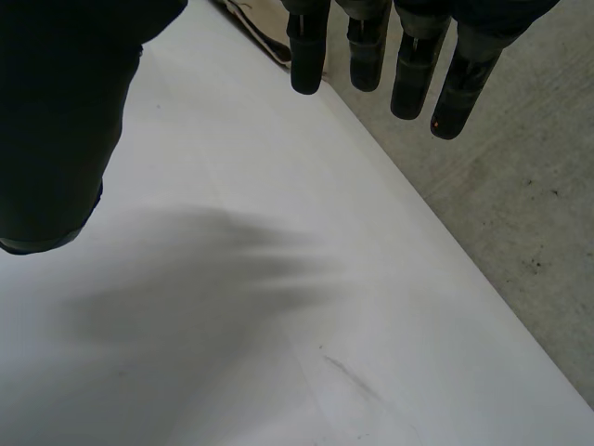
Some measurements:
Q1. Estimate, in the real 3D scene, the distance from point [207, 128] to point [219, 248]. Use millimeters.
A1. 129

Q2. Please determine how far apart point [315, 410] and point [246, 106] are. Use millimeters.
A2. 307

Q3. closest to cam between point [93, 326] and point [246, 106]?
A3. point [93, 326]

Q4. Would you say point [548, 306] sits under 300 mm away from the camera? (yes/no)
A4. No.

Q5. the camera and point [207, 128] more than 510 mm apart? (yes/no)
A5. No.

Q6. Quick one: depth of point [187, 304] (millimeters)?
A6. 172

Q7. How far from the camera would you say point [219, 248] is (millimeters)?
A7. 213

